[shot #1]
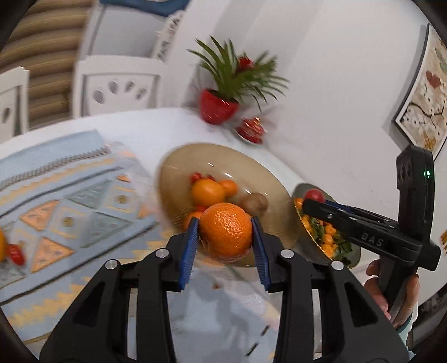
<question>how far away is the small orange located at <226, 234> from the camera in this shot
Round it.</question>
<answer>0.10 meters.</answer>
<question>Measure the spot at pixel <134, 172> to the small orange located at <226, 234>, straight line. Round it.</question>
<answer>0.25 meters.</answer>
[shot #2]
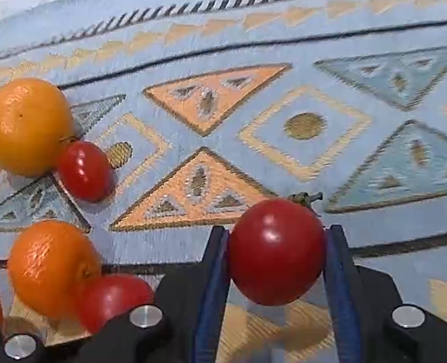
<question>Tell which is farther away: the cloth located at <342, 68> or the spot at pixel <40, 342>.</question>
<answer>The cloth located at <342, 68>.</answer>
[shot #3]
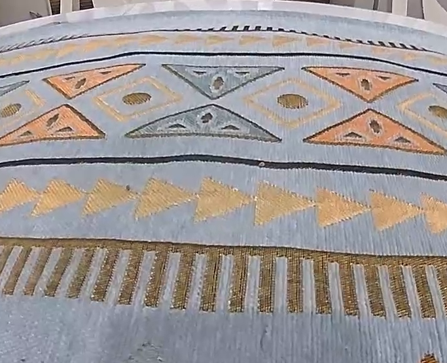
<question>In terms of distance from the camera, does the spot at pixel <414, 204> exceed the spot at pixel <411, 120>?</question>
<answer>No.</answer>
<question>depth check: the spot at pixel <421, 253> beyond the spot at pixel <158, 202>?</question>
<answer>No.</answer>
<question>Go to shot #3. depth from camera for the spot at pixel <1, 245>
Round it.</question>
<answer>0.17 meters.</answer>
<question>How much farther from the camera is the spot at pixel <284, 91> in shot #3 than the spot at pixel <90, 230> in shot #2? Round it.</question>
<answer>0.06 meters.</answer>
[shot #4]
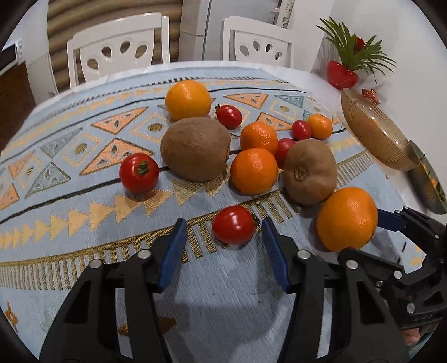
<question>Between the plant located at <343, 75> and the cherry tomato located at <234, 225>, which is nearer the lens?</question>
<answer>The cherry tomato.</answer>
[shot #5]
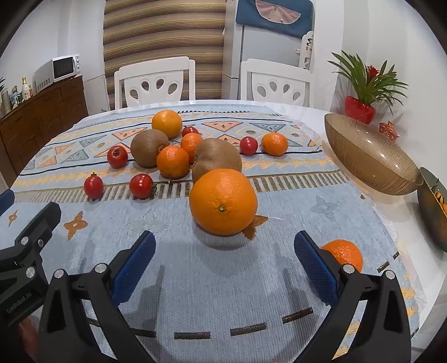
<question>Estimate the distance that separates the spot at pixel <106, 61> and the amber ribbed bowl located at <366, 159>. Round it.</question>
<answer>2.15 meters.</answer>
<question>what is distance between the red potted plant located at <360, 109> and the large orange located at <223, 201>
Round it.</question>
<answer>0.73 meters.</answer>
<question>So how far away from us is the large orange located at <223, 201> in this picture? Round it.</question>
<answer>0.13 meters.</answer>
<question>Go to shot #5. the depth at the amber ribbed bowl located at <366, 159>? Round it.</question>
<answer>0.19 meters.</answer>
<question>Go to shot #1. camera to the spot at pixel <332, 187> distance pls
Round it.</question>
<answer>0.59 meters.</answer>
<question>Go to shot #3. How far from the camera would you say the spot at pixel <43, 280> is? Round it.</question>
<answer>0.15 meters.</answer>
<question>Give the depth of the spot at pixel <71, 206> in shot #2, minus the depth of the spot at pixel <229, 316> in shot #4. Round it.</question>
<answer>0.12 meters.</answer>
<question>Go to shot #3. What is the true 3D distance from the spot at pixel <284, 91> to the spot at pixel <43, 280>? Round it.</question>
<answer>0.19 meters.</answer>
